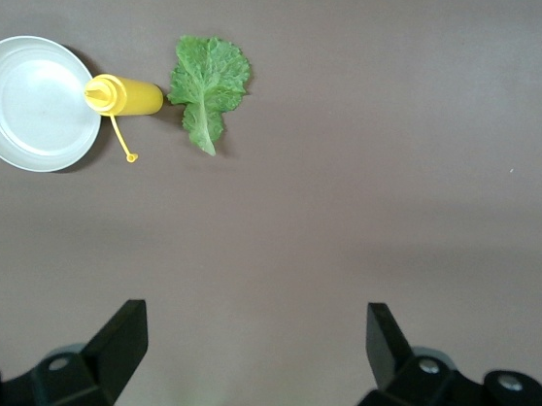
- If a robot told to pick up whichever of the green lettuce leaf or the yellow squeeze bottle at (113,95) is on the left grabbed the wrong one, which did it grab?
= the green lettuce leaf
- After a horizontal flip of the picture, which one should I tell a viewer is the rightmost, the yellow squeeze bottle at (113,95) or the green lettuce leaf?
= the yellow squeeze bottle
